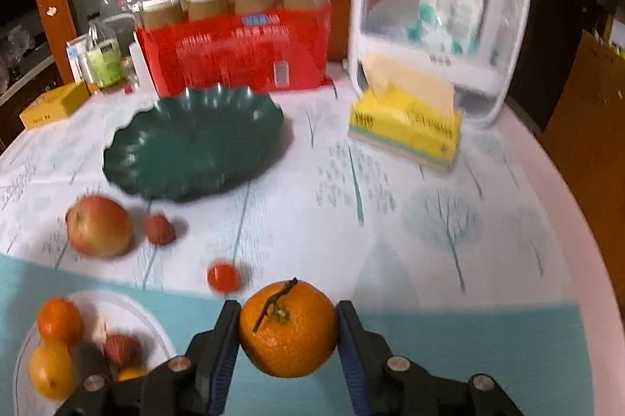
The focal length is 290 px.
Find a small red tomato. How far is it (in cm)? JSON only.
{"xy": [222, 276], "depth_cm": 22.2}
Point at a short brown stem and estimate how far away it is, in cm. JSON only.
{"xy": [270, 303], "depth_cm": 10.0}
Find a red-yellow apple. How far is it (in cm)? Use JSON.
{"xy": [98, 225], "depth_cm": 22.4}
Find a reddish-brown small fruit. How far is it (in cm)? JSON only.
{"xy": [122, 349], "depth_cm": 18.3}
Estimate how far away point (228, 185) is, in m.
0.316
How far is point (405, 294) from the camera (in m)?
0.233
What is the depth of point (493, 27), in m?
0.266
